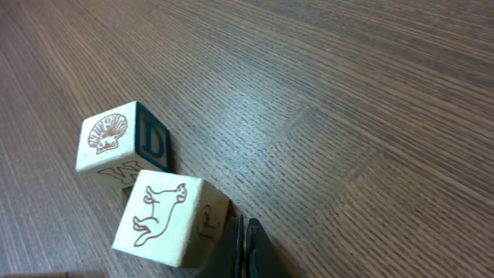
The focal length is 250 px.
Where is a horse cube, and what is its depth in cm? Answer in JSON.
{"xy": [170, 227], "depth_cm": 8.6}
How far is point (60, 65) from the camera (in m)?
0.210
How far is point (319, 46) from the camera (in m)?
0.142
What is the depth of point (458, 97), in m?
0.109
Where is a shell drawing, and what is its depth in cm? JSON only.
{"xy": [109, 130], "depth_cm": 11.5}
